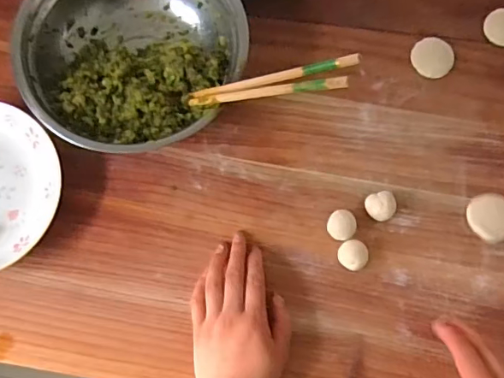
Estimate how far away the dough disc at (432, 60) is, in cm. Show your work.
Opposite edges: (409, 58), (455, 58)
True size ≈ 4.9 cm
Size in the image = 455 - 409 = 46 px
Focal length ≈ 500 px
Depth = focal length × true size / size in the image = 500 × 4.9 / 46 = 53.3 cm
